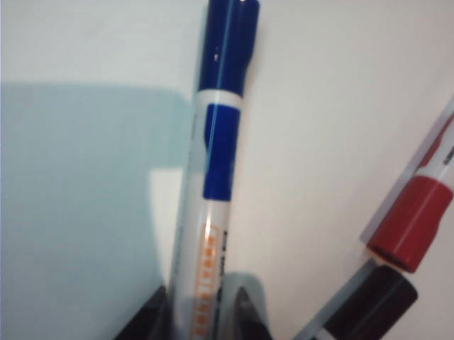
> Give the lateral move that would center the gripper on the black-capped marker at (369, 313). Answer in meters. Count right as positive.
0.053
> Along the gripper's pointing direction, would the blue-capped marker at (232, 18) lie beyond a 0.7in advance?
yes
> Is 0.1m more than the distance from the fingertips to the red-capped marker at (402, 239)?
yes
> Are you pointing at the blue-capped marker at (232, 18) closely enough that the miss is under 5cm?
no
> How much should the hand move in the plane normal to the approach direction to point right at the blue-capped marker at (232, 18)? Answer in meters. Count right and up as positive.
[0.009, 0.073]
